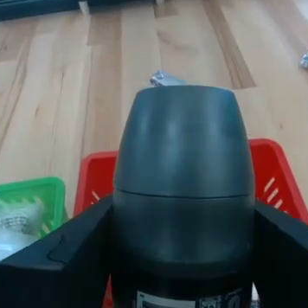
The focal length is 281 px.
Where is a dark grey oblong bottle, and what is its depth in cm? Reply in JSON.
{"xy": [183, 173], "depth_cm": 7.7}
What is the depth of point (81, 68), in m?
0.32
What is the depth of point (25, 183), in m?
0.16
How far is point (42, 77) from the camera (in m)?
0.32
